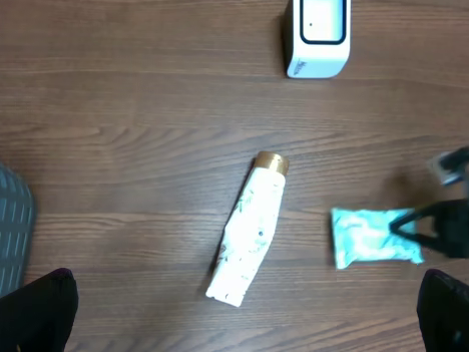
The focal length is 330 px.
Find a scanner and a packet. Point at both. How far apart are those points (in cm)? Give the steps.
Scanner: pixel (318, 31), depth ≈ 47.6 cm
Packet: pixel (372, 238), depth ≈ 45.2 cm
Difference across the image ≈ 30.6 cm
Depth difference = 47.6 - 45.2 = 2.4 cm
Straight-line distance = √(difference across the image² + depth difference²) = √(30.6² + 2.4²) = 30.7 cm
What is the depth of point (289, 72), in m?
0.52
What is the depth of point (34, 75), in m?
0.47
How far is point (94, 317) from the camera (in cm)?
41.9
